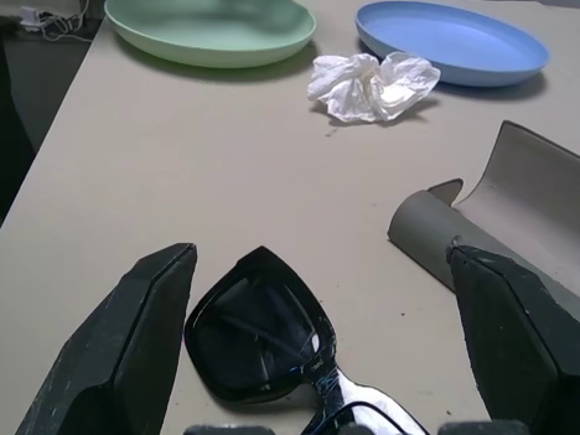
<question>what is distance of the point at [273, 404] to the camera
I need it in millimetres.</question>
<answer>About 178 mm</answer>
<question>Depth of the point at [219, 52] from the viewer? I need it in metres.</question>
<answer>About 0.370 m</answer>
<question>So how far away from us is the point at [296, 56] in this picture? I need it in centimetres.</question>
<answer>About 43.4 cm</answer>
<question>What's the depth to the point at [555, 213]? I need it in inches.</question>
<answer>About 11.0 in</answer>
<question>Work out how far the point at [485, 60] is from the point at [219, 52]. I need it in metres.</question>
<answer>About 0.280 m</answer>
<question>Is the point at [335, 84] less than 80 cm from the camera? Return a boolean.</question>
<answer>True</answer>
